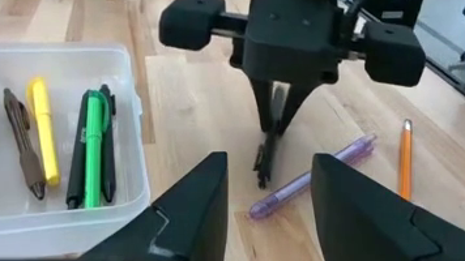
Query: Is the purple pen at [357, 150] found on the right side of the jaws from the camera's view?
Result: yes
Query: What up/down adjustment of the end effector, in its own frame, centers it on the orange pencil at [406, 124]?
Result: down 96 mm
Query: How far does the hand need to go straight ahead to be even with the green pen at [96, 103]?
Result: roughly 217 mm
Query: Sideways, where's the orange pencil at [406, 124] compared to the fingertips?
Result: right 144 mm
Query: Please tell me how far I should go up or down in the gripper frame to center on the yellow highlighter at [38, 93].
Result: down 62 mm
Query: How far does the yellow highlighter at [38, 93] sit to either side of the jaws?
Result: left 173 mm
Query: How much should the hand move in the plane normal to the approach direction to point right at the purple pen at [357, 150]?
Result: right 89 mm, down 101 mm
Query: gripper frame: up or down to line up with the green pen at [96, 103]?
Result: down
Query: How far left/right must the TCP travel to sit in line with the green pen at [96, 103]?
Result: left 119 mm
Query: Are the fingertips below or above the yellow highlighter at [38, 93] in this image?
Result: below
